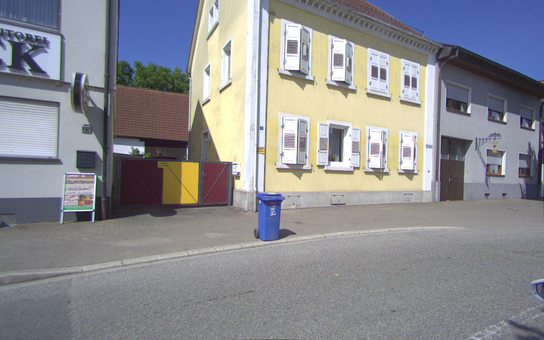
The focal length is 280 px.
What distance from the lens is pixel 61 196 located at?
21.0ft

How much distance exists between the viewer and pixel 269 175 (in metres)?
9.38

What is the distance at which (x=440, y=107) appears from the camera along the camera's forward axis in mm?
13784

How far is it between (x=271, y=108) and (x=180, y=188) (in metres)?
3.93

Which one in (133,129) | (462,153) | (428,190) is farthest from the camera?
(133,129)

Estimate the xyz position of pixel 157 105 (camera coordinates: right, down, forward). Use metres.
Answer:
(-12.29, -6.70, 29.37)

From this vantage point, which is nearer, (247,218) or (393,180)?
(247,218)

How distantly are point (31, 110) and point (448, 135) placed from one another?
1669 centimetres

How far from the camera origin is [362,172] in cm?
1145

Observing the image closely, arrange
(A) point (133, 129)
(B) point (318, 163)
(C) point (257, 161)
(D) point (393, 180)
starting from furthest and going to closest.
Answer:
(A) point (133, 129)
(D) point (393, 180)
(B) point (318, 163)
(C) point (257, 161)

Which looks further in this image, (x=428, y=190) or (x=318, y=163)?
(x=428, y=190)

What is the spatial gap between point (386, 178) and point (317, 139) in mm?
4094

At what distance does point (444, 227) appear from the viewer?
295 inches

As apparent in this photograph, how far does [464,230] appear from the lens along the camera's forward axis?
22.9 feet

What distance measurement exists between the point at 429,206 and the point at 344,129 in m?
4.48

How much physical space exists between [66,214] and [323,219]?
6.49 meters

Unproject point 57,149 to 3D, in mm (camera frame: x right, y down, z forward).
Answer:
(-5038, -508, 6486)

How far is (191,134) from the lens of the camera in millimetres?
16109

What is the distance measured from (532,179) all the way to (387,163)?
1461cm

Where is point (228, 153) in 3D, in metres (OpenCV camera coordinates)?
(-1.72, -0.66, 10.53)

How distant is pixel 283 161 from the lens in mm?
9502

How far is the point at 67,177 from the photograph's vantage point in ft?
21.3

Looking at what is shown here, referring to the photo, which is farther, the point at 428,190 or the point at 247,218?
the point at 428,190
